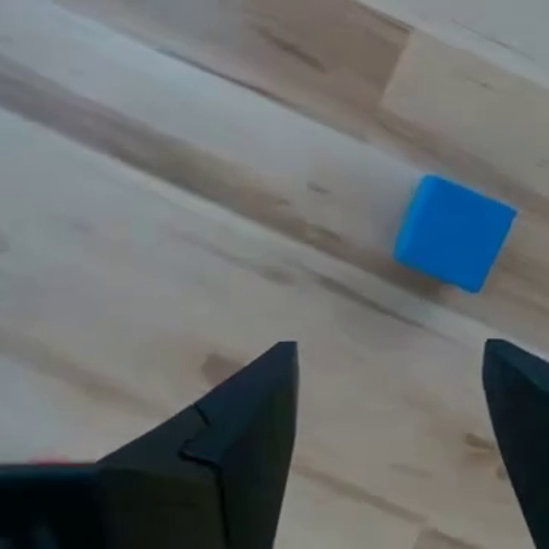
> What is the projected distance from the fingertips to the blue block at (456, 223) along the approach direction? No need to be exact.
About 6 centimeters.
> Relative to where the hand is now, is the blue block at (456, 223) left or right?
Right.
